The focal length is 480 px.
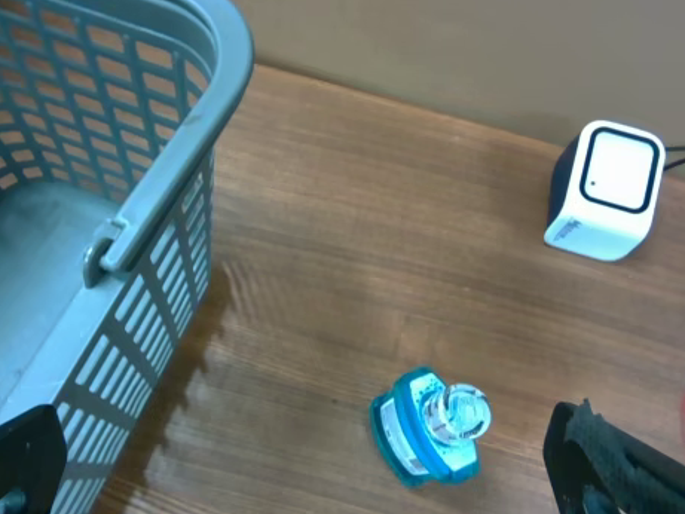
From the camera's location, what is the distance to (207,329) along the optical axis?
0.46 metres

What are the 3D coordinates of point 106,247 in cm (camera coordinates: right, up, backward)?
(-9.0, 0.4, -17.7)

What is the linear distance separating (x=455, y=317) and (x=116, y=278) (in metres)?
0.38

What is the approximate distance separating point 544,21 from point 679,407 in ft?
1.34

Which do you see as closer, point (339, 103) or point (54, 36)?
point (54, 36)

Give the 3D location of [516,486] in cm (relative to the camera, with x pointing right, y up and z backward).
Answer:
(15.3, -20.3, -43.4)

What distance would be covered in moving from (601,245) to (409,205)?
0.678ft

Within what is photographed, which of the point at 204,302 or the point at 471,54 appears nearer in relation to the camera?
the point at 204,302

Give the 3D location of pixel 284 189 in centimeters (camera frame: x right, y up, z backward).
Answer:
(-6.7, 7.7, -54.5)

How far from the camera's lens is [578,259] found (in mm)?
552

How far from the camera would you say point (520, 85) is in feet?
1.90

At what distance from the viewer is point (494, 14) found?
51.5cm

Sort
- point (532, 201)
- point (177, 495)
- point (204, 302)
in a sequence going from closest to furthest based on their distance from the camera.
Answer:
1. point (177, 495)
2. point (204, 302)
3. point (532, 201)

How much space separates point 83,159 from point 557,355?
0.49m

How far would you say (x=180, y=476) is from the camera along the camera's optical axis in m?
0.40

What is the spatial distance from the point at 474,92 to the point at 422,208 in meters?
0.17

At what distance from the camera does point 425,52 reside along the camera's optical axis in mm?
572

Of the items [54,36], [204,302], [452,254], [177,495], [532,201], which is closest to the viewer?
[54,36]

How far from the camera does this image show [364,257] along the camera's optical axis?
51.8 cm

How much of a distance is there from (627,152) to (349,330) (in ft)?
1.12

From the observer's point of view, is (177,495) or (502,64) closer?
(177,495)

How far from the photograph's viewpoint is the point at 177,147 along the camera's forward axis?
20.3 cm

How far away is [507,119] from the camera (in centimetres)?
62.5
